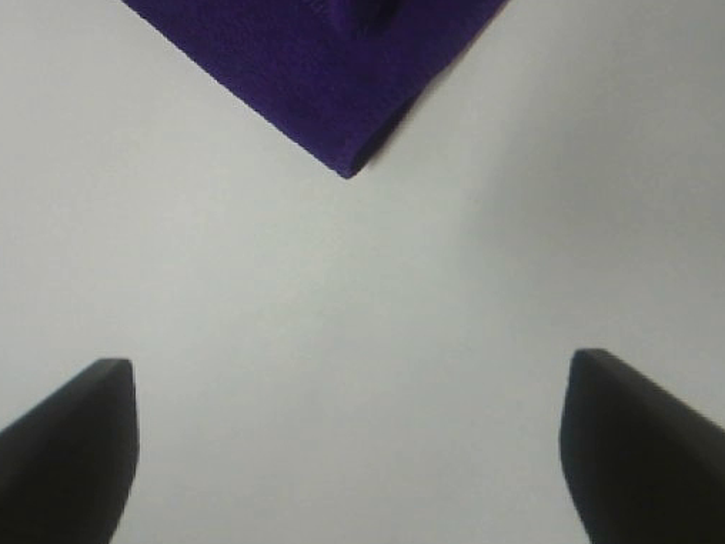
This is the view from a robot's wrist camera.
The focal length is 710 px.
(1) What's the camera depth reading for the spot at (354, 293), in metres?
Solution: 0.262 m
(2) If you measured from the camera, would the spot at (427, 96) or the spot at (9, 496) be closer?
Solution: the spot at (9, 496)
(3) Distance of the spot at (354, 293) relative to the spot at (62, 367), in metres?
Solution: 0.152 m
